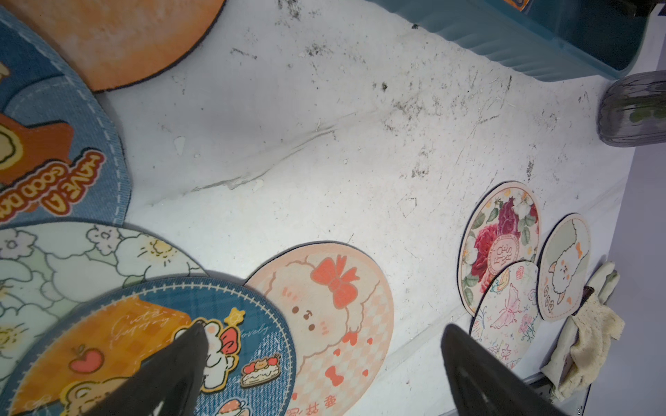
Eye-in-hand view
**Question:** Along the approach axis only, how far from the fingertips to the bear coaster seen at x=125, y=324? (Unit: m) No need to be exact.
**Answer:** 0.04 m.

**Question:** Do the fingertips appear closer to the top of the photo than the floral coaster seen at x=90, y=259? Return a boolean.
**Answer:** False.

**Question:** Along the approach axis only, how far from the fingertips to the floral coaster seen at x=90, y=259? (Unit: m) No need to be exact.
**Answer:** 0.05 m.

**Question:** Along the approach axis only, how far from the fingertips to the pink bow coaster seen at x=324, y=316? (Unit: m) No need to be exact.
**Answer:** 0.09 m.

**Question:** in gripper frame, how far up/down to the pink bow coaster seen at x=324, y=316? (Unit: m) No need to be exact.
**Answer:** 0.10 m down.

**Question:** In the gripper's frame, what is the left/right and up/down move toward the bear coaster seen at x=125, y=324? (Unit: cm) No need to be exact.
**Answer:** 13 cm left, 5 cm down.

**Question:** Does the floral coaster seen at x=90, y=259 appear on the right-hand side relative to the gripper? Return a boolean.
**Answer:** False

